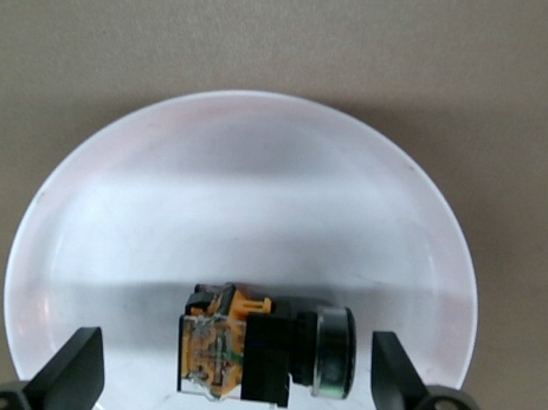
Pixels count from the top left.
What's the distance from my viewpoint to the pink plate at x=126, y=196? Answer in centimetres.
18.4 cm.
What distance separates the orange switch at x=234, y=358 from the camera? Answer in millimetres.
176 mm.
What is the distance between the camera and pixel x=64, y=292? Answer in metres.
0.192 m.
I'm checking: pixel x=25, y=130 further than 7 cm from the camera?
Yep.
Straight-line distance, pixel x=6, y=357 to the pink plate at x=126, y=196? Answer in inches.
3.8 in.
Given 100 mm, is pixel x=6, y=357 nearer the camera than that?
Nope.
